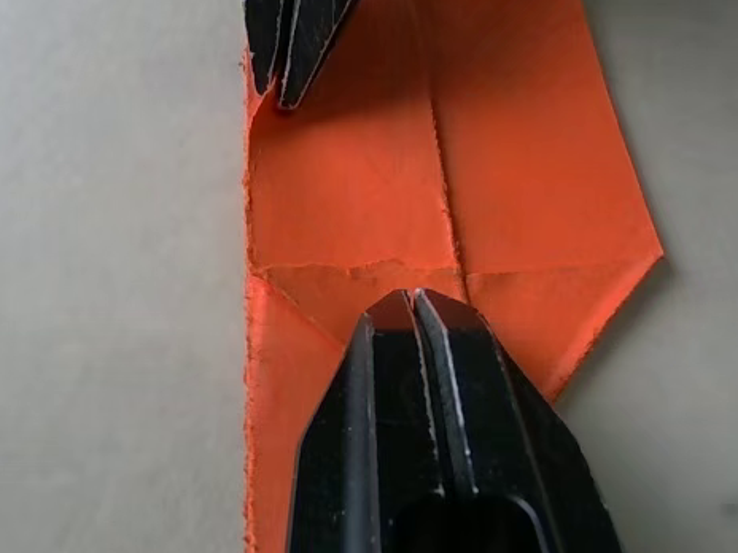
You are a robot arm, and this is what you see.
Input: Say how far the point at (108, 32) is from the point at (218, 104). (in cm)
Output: 3.4cm
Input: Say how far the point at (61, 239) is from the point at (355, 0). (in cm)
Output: 6.9cm
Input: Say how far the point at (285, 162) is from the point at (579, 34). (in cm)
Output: 6.8cm
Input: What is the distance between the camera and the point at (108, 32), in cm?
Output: 13.6cm
